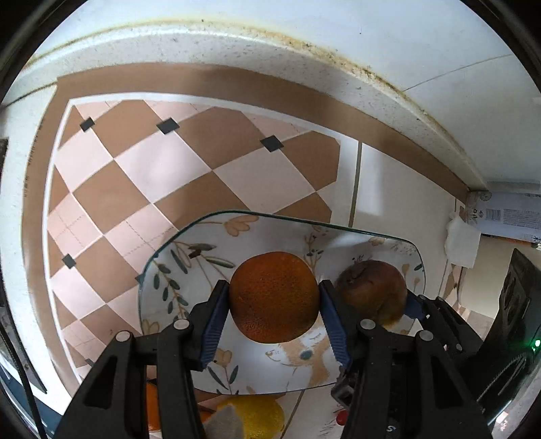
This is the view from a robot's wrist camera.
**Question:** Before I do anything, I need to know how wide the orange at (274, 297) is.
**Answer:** 47 millimetres

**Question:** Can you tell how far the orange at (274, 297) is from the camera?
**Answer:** 96 millimetres

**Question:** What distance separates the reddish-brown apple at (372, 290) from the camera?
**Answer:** 122 millimetres

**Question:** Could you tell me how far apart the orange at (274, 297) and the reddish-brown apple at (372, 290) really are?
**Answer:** 71 millimetres

